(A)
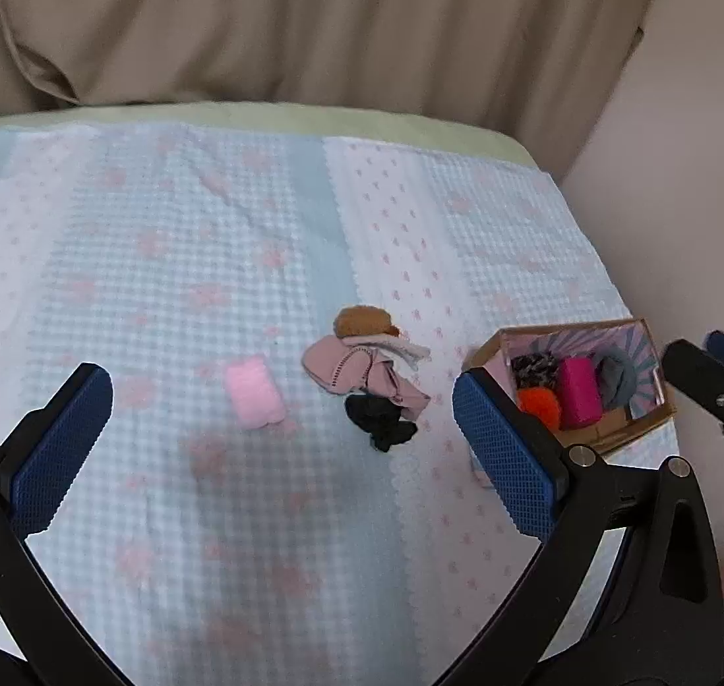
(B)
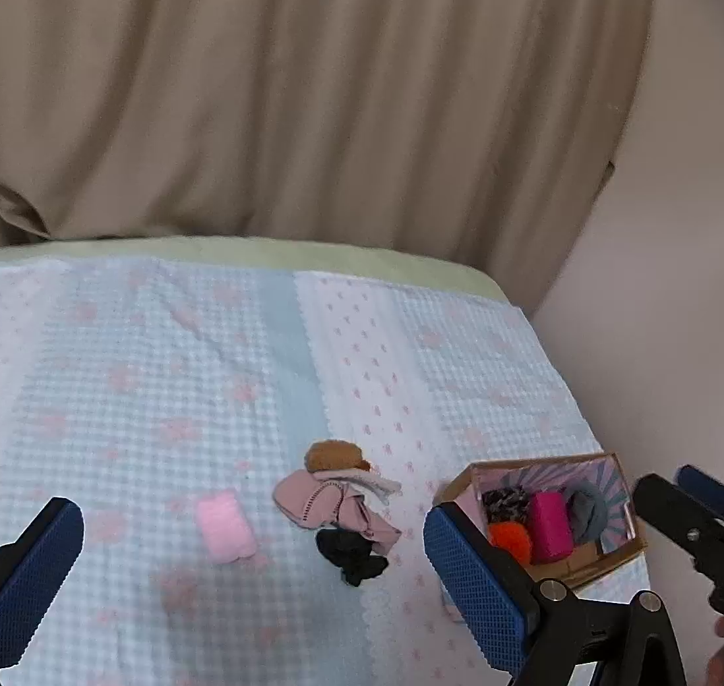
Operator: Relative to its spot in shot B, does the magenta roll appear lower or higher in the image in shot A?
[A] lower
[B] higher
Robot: B
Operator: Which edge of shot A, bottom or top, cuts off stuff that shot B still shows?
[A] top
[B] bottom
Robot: A
